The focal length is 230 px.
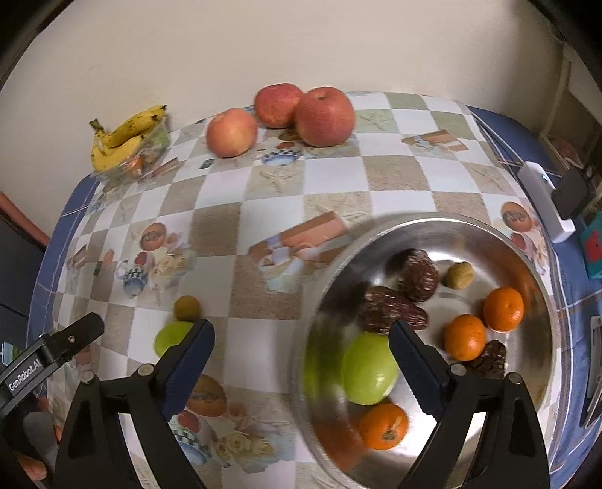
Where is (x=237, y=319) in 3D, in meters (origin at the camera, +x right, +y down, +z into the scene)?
(-0.055, 0.053, 0.194)

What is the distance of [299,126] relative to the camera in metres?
0.248

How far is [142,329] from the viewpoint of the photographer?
0.205 metres

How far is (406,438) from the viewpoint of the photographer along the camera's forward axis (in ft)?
0.411

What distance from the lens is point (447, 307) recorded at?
163mm

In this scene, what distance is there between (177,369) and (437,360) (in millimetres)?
99

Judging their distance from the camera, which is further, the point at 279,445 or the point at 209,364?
the point at 209,364

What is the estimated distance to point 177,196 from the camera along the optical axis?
0.274 meters

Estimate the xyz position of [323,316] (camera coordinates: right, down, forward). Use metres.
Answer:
(0.017, 0.041, 0.159)

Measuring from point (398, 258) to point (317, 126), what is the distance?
0.171 metres

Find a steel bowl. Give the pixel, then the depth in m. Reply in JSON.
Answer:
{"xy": [489, 245], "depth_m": 0.153}

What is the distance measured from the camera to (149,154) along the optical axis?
1.057 ft

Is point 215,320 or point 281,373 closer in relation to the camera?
point 281,373

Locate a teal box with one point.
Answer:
[593, 252]

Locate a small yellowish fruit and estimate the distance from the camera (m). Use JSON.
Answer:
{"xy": [458, 275], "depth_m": 0.154}

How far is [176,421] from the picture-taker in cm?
15.5

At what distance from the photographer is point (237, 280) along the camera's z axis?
210mm

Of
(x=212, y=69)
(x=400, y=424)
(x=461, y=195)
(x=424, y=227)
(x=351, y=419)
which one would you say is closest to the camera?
(x=400, y=424)

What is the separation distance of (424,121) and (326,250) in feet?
0.867

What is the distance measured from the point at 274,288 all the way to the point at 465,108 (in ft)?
1.385

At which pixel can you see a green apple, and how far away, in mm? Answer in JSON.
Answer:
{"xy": [367, 372], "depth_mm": 127}
